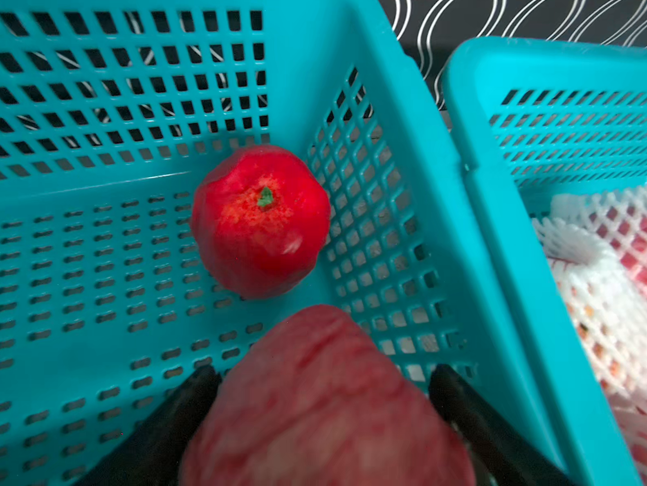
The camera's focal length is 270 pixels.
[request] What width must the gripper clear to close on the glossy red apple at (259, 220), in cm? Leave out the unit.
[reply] 7
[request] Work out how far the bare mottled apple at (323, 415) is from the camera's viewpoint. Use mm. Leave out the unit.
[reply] 65
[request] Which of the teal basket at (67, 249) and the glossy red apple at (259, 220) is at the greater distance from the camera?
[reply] teal basket
